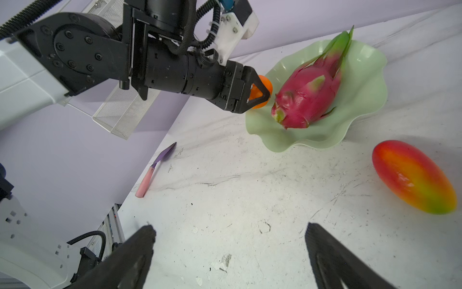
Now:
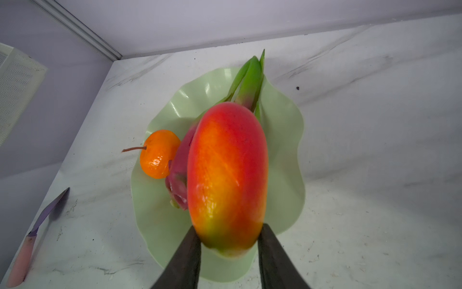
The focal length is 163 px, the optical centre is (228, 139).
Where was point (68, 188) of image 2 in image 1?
[176, 142]
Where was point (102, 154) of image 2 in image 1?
[202, 119]
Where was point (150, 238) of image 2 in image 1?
[263, 138]
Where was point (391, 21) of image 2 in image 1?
out of view
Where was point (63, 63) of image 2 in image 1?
hidden
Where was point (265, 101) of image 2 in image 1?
[350, 57]
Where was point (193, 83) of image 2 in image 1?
[291, 56]
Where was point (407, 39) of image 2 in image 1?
out of view
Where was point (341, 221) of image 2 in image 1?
[416, 133]
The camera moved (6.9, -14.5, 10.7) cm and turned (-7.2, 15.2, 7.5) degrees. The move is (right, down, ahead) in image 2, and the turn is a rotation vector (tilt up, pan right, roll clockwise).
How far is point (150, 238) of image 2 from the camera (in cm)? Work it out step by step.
Match in image 1: (263, 138)
Lens distortion: small, but non-square pixels can throw off triangulation
Depth by eye ≈ 18.2 cm
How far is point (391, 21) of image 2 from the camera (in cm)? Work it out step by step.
Match in image 1: out of view, so can't triangulate
Depth by eye ≈ 20.8 cm
